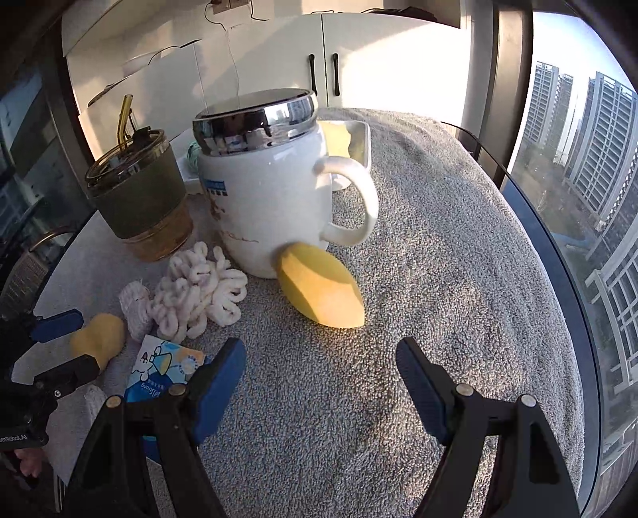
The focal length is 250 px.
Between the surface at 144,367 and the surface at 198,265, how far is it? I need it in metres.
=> 0.076 metres
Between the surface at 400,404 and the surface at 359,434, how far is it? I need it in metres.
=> 0.028 metres
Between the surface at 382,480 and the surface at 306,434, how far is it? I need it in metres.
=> 0.050 metres
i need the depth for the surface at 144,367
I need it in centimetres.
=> 11.1 centimetres
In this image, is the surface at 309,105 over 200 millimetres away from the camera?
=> No
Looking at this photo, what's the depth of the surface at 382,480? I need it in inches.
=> 3.6 inches
